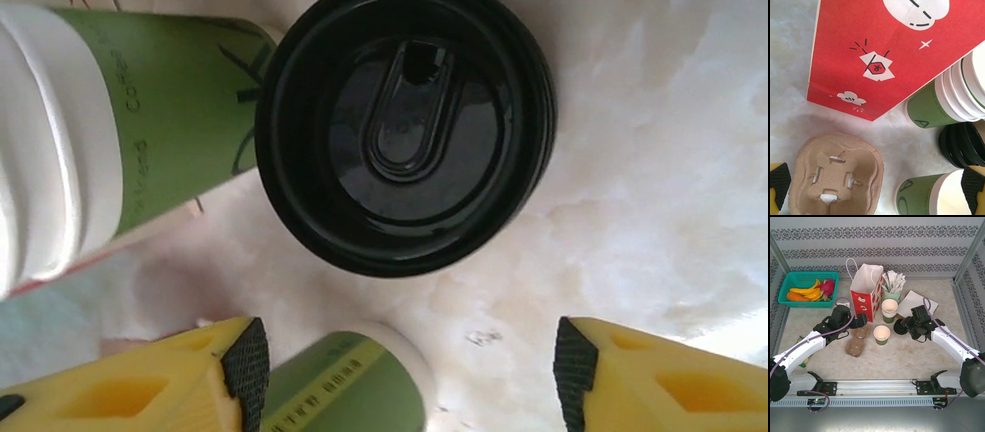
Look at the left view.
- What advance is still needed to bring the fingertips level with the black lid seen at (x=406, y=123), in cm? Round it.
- I'd say 8 centimeters.
